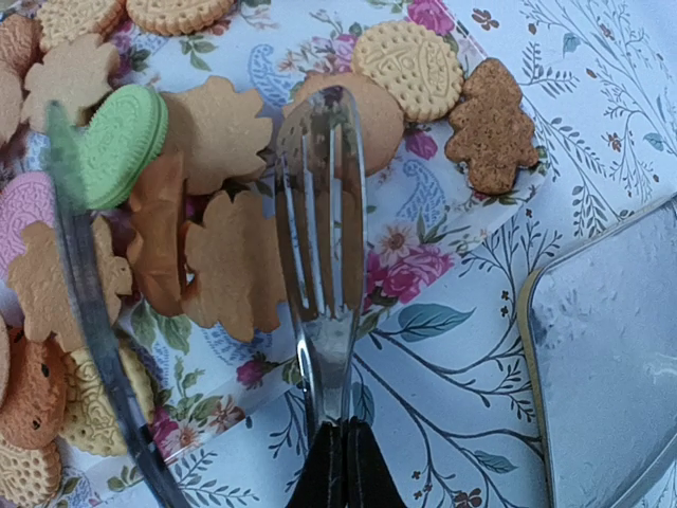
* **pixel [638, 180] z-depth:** 17.1 centimetres
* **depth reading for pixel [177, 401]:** 10.9 centimetres
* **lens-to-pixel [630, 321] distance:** 15.5 centimetres
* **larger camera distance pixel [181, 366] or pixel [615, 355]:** pixel [615, 355]
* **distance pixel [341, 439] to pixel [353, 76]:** 11.6 centimetres
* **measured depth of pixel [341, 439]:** 8.3 centimetres
